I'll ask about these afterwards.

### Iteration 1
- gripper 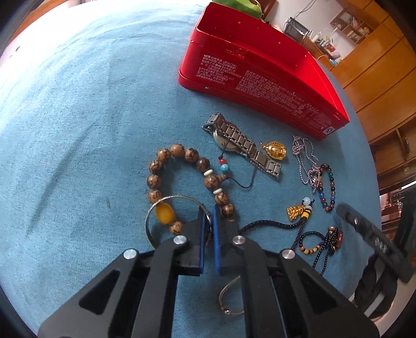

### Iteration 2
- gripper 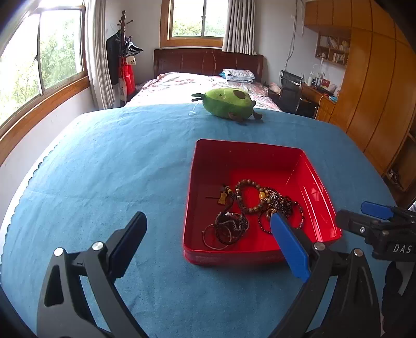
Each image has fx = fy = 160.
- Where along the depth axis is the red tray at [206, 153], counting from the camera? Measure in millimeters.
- Roughly 348 millimeters.
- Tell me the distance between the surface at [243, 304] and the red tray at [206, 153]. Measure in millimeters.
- Roughly 301 millimeters.
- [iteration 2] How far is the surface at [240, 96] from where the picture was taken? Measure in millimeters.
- Roughly 508 millimeters.
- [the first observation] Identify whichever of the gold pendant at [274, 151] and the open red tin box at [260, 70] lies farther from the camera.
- The gold pendant.
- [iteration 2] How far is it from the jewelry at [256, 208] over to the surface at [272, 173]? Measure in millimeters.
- Roughly 126 millimeters.
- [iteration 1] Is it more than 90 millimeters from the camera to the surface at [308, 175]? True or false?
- True.
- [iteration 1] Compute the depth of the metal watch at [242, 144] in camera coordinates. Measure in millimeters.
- Roughly 144 millimeters.
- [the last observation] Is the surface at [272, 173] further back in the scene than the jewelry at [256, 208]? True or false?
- True.
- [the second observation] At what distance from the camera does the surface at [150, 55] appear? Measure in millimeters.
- Roughly 1991 millimeters.
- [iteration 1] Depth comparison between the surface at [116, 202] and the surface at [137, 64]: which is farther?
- The surface at [137, 64].
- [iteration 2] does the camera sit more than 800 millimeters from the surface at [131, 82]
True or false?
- True.
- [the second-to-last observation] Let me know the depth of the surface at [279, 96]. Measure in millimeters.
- Roughly 148 millimeters.
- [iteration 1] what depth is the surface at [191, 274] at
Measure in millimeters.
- Roughly 65 millimeters.
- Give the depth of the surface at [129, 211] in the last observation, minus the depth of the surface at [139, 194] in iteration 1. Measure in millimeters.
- 160 millimeters.
